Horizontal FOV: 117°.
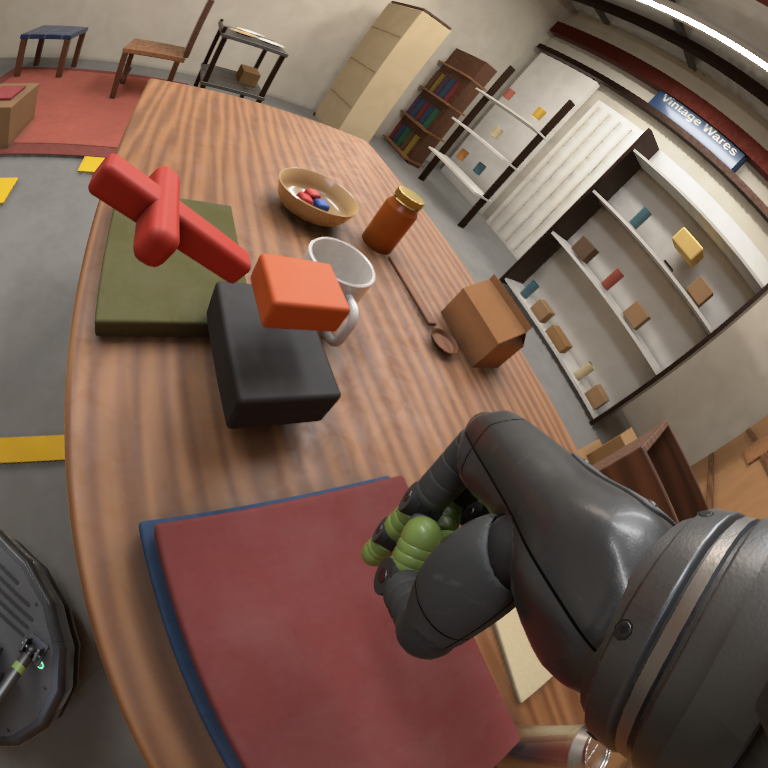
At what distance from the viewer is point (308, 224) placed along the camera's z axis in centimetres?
62.8

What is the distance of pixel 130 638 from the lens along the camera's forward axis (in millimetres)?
185

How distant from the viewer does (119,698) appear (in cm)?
15.1

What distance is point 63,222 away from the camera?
1.17m

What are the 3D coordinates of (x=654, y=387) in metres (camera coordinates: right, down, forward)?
(3.115, 0.040, 3.536)

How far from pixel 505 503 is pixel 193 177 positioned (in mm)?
689

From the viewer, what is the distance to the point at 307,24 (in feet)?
9.82

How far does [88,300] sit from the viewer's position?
309mm

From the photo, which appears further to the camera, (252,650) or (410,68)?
(410,68)

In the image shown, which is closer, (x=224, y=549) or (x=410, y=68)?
(x=224, y=549)

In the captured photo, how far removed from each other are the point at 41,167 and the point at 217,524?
2438 millimetres

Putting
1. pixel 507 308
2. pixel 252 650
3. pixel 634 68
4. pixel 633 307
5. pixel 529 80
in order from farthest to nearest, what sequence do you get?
pixel 529 80 → pixel 634 68 → pixel 633 307 → pixel 507 308 → pixel 252 650

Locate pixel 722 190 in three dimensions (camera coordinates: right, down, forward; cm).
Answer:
(384.3, -219.7, 259.3)

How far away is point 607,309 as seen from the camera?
3128 millimetres

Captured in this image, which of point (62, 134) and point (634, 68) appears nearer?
point (62, 134)

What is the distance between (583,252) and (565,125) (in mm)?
2764

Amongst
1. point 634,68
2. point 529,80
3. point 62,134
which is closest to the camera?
point 62,134

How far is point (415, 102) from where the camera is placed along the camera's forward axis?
446.3 cm

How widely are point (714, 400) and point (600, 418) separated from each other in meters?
1.72

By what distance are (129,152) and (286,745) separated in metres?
0.82

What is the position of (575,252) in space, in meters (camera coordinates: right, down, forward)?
(1.792, -1.231, 3.044)

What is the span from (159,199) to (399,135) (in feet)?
19.21

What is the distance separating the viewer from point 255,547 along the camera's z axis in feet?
0.75
